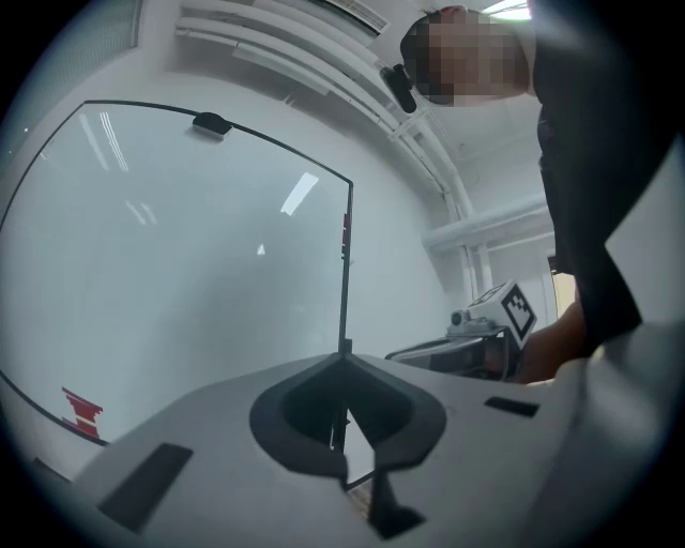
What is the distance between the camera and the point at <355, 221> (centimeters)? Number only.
105.7
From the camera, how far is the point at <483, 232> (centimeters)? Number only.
121.2
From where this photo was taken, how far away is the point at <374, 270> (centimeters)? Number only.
107.6
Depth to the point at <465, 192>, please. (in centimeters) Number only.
129.3
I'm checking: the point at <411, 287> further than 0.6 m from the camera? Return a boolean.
true
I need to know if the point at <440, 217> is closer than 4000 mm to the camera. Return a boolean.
true
